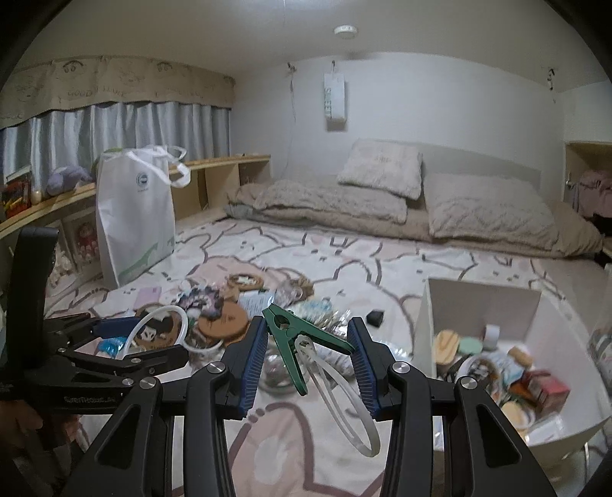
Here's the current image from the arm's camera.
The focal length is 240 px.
Operator: distance point (361, 197) and point (210, 212)
a) 142 centimetres
b) 44 centimetres
c) 79 centimetres
Robot: c)
Operator: how much deeper in the frame is point (335, 143) than point (361, 197)
a) 28 centimetres
b) 13 centimetres
Robot: a)
Operator: closer one? point (373, 108) / point (417, 430)
a) point (417, 430)
b) point (373, 108)
Robot: a)
Operator: depth of point (210, 212)
a) 182 centimetres
b) 50 centimetres
c) 119 centimetres
d) 77 centimetres
Robot: c)
